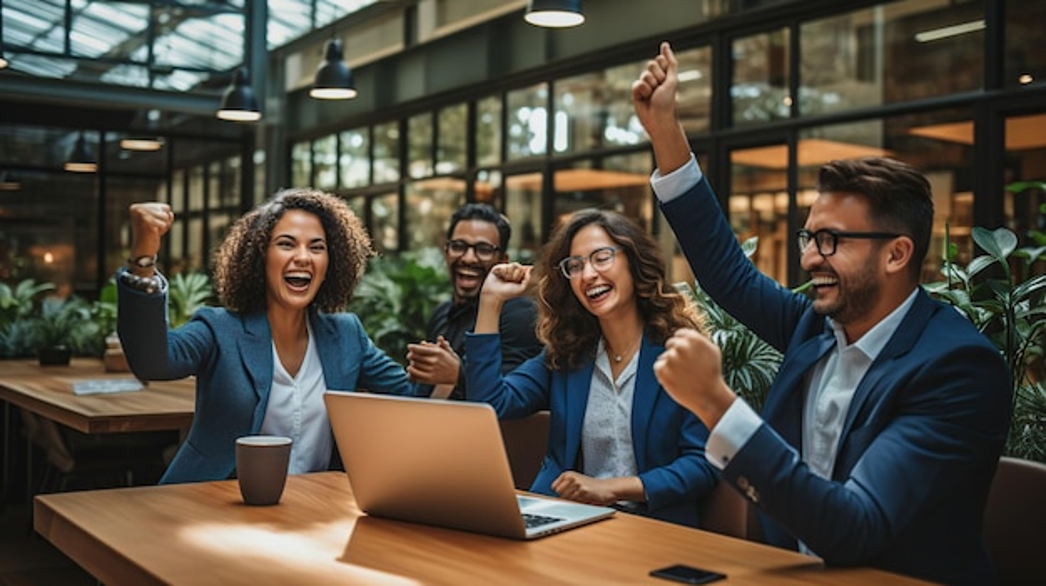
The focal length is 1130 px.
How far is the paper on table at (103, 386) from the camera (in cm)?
472.5
